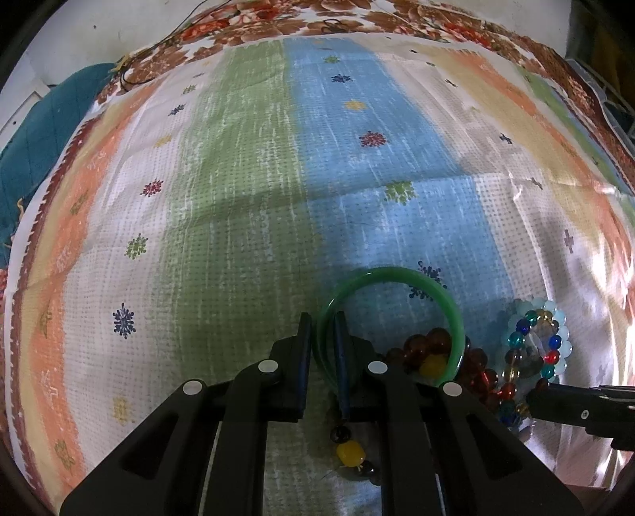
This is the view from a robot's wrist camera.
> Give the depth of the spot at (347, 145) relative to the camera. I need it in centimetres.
around 17 cm
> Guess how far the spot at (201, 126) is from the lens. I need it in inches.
around 7 in
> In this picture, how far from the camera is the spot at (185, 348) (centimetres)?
around 11 cm
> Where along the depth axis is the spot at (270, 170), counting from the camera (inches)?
around 6 in
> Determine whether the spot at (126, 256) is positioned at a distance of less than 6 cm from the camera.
nope
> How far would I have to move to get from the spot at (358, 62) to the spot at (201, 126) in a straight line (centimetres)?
around 21 cm
